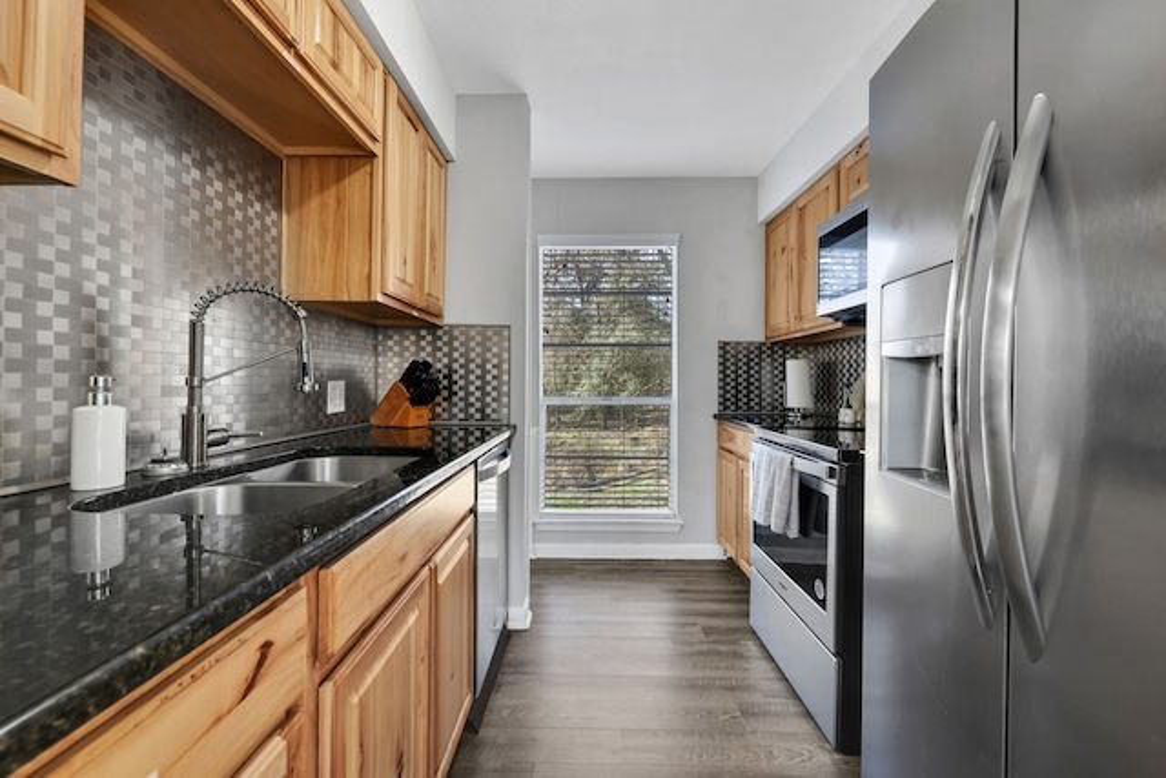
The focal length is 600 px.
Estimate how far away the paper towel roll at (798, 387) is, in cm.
354.7
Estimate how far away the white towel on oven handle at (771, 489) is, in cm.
233.7
